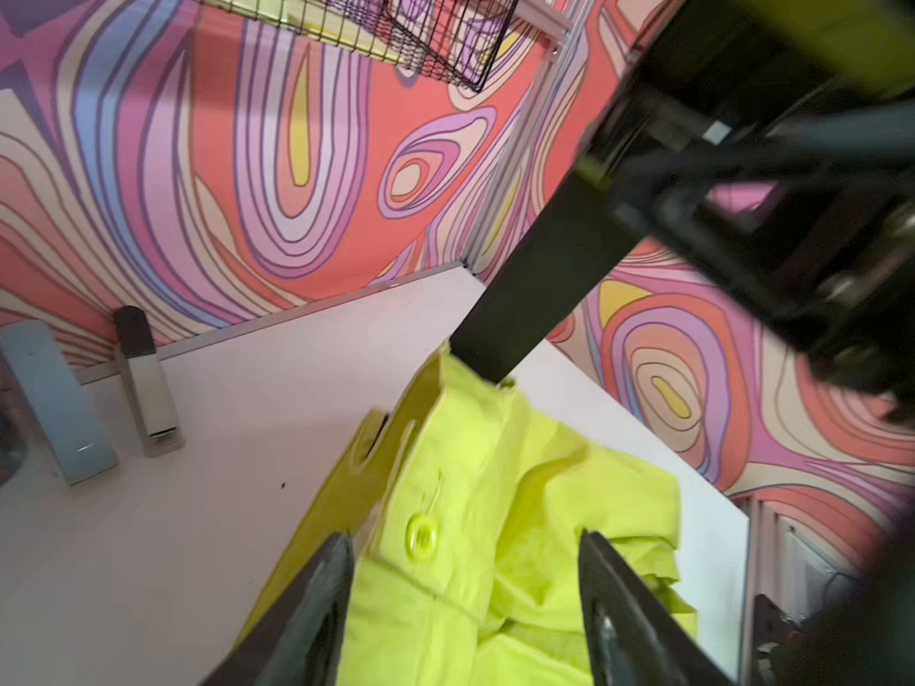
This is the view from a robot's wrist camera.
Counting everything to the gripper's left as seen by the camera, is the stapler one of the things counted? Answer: yes
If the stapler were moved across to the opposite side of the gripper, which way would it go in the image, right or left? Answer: right
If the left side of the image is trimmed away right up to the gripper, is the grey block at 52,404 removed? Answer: yes
